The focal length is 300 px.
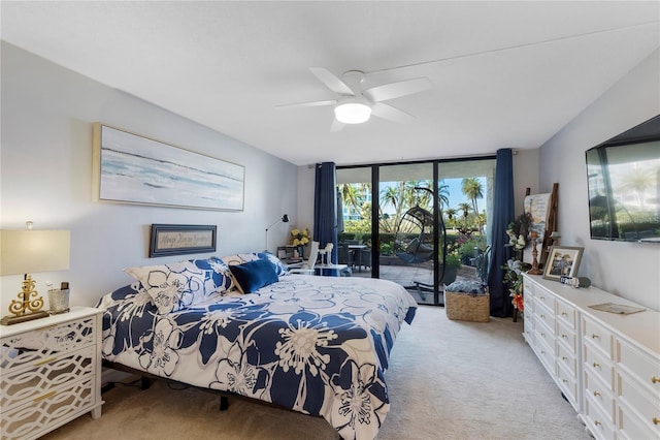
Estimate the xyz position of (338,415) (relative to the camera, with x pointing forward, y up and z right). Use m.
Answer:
(1.65, -1.06, 0.05)

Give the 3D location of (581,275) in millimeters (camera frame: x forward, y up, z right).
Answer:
(2951, -535, 2435)

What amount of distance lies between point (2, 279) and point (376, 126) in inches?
130

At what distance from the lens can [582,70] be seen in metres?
2.14

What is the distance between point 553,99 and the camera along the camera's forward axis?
263cm

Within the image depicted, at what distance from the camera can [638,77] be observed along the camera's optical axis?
2049mm

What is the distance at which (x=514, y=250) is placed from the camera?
4.36 metres

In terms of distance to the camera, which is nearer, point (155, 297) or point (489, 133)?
point (155, 297)

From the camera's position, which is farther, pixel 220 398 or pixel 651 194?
pixel 220 398

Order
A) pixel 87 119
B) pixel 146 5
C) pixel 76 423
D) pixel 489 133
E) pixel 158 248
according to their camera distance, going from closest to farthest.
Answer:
pixel 146 5, pixel 76 423, pixel 87 119, pixel 158 248, pixel 489 133

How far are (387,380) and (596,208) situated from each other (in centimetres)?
219

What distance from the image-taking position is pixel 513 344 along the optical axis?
3.33m

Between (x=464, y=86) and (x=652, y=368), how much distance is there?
2024 millimetres

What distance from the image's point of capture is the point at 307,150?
14.6 feet

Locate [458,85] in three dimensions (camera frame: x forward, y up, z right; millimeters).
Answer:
(2369, 1047, 999)

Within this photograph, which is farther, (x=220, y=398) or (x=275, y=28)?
(x=220, y=398)

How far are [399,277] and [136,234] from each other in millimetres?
3923

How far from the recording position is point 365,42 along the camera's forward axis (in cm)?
183

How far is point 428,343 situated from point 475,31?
2.96 metres

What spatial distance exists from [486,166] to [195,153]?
4097mm

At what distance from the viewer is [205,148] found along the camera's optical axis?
3.43m

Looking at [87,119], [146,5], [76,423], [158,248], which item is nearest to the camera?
[146,5]

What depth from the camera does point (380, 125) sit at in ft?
11.0
